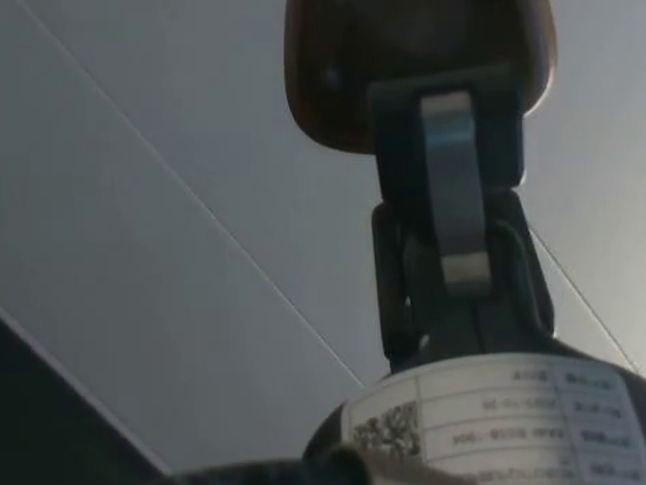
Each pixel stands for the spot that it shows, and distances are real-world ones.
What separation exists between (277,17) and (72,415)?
2.086 feet

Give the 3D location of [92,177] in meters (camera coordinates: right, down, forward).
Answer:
(-0.273, -0.078, 0.996)

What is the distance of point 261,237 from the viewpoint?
1102 mm

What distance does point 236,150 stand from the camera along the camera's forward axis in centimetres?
101.5

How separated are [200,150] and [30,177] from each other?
7.77 inches

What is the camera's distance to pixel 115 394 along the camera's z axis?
125.0 cm

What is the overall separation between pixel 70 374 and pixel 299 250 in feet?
1.233

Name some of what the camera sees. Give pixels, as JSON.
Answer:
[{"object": "dark brown cup", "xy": [413, 11]}]

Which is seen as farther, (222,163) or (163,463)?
(163,463)

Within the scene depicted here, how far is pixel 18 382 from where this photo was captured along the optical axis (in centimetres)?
111.1

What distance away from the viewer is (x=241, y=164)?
1.028m

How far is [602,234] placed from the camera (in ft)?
3.531

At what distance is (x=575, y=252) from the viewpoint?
108.7 cm

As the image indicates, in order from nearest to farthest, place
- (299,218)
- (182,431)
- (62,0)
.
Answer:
(62,0), (299,218), (182,431)

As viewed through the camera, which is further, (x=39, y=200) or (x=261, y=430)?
(x=261, y=430)

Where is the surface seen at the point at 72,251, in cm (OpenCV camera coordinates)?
(-31.7, 1.1, 106.0)

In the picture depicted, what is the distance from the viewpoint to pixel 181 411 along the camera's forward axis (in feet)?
4.259

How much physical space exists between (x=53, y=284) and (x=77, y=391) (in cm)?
16.2
